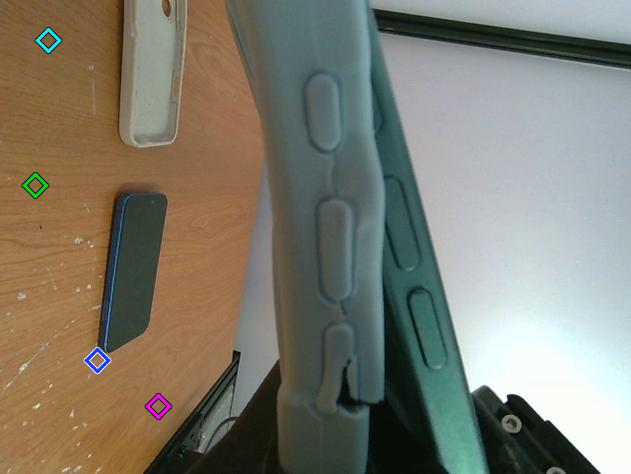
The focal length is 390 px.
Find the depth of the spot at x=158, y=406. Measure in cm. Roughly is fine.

49 centimetres

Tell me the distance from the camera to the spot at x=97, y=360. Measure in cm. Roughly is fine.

34 centimetres

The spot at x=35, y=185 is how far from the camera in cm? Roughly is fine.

24 centimetres

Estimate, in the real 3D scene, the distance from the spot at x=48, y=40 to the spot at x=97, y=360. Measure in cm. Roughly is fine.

26 centimetres

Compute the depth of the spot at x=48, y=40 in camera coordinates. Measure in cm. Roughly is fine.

23 centimetres

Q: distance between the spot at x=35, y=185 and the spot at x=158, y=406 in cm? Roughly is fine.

35 centimetres

